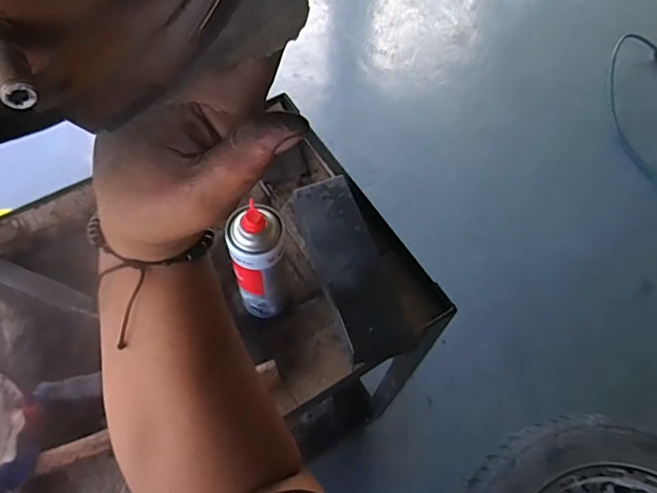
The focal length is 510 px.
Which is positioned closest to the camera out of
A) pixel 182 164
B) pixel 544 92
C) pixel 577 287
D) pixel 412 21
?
pixel 182 164

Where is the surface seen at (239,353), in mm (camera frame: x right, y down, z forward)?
(-57, 69, 330)

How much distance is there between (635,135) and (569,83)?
311 mm

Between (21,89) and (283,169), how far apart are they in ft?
2.152

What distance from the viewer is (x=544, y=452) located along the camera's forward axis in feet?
3.728

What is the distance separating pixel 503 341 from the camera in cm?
156.0

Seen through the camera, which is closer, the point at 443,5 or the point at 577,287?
the point at 577,287

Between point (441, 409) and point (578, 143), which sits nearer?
point (441, 409)

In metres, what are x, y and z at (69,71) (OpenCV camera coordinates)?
(-0.125, -0.084, 0.247)

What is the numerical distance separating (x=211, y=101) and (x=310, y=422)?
1247mm

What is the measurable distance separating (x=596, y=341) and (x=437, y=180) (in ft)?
2.336

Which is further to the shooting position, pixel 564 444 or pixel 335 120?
pixel 335 120

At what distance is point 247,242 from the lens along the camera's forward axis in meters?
0.554

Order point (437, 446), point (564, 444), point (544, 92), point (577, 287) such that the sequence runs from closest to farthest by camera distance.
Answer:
point (564, 444) < point (437, 446) < point (577, 287) < point (544, 92)

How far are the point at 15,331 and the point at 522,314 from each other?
1368mm

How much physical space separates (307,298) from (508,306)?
3.474ft

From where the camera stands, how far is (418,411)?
4.661 feet

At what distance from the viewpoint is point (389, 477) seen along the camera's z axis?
4.592 ft

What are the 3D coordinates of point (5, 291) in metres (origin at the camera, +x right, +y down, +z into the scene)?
(-0.448, 0.063, 0.712)

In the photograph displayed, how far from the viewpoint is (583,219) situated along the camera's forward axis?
66.73 inches

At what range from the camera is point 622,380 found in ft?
4.879

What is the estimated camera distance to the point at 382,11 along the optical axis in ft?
7.260

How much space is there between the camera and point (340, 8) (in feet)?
7.791
